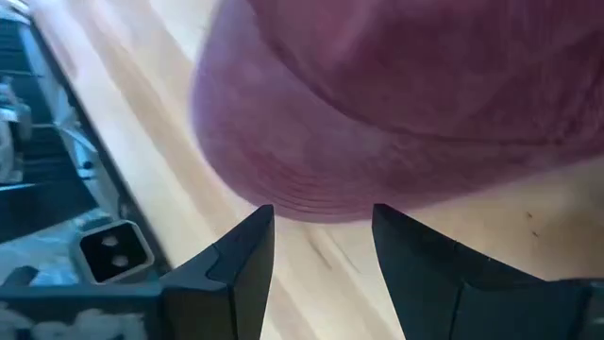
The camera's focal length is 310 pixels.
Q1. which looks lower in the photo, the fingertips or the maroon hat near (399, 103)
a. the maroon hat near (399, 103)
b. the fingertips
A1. b. the fingertips

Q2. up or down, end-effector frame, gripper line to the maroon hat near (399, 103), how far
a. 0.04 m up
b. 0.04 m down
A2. a. 0.04 m up

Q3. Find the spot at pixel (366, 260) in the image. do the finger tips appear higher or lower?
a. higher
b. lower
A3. a. higher

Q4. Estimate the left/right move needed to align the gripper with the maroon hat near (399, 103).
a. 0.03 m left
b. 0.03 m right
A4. b. 0.03 m right

